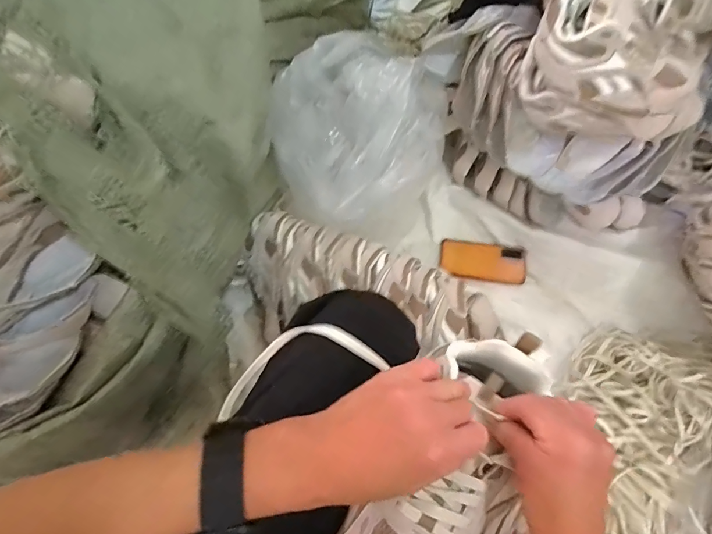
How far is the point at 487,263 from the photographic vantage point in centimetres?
80.7

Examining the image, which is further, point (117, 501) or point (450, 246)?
point (450, 246)

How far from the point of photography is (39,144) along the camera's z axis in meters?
0.385

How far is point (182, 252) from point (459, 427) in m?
0.386

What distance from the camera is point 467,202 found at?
0.851 metres

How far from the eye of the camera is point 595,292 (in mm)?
741

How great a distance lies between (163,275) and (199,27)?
28.3 cm

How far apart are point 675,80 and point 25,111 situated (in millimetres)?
723

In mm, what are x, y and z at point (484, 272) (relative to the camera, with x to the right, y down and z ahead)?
(252, 11, 803)

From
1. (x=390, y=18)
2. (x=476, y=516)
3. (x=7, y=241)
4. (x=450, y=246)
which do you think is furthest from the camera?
(x=390, y=18)

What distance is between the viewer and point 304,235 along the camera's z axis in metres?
0.702

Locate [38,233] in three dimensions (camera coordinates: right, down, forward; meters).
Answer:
(-0.314, -0.033, 0.466)

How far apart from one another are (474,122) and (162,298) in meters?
0.602

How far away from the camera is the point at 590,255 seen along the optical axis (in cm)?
77.1

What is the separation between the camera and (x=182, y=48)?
0.498 metres

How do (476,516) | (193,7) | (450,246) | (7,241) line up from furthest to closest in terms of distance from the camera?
1. (450,246)
2. (193,7)
3. (7,241)
4. (476,516)

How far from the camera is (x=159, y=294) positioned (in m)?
0.503

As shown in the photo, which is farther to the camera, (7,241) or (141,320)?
(141,320)

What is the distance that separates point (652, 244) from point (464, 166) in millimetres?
382

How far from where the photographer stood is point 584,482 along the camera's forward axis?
24.0 cm

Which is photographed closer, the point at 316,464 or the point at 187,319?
the point at 316,464

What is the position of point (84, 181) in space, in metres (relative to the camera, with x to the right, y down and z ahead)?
(-0.242, -0.078, 0.417)

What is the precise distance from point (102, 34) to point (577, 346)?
2.563 ft
